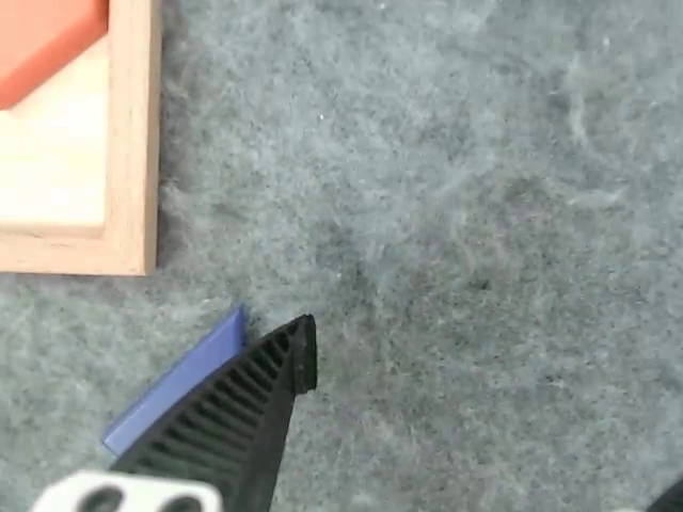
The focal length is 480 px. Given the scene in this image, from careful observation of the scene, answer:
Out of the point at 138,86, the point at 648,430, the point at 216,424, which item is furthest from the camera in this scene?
the point at 648,430

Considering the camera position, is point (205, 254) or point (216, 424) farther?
point (205, 254)

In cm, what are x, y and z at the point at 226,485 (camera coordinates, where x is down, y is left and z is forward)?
(3.7, 1.7, 7.7)

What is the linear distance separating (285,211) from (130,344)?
0.056 m

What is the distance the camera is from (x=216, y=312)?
0.445 ft

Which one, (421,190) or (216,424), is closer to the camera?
(216,424)

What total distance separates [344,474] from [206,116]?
4.25 inches

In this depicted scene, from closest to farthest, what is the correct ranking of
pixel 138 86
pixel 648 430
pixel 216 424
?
pixel 216 424
pixel 138 86
pixel 648 430

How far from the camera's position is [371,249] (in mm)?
138

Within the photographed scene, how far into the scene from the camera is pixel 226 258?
0.136 meters

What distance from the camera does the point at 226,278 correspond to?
0.446 feet

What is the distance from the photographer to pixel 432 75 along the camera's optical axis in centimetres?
13.7

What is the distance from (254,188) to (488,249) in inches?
2.71

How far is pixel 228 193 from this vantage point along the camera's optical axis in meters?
0.135

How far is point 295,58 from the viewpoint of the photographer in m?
0.135

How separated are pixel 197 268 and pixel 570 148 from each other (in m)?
0.111

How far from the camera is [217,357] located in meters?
0.129

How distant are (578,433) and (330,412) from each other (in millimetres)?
74

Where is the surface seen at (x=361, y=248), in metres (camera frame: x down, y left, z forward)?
(-0.001, -0.007, 0.138)

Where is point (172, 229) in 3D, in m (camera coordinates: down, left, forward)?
(-0.006, 0.045, 0.135)

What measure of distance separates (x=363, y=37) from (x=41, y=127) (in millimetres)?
90

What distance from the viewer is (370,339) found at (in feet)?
0.454
